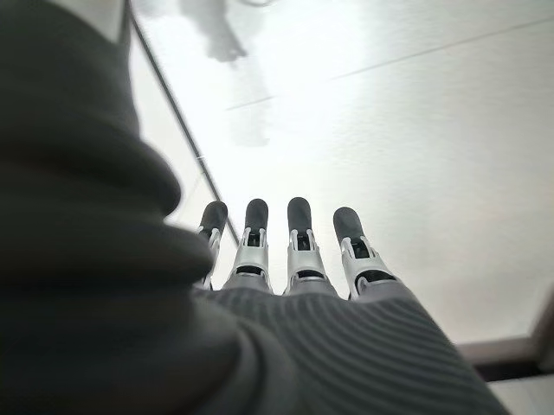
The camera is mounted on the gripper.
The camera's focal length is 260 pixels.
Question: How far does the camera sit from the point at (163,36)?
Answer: approx. 50.6 cm

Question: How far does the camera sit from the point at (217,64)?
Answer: approx. 52.9 cm

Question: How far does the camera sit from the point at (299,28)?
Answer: approx. 48.8 cm

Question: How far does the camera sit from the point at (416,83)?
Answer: approx. 52.0 cm

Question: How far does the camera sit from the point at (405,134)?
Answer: approx. 57.9 cm

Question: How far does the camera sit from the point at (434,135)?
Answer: approx. 57.3 cm

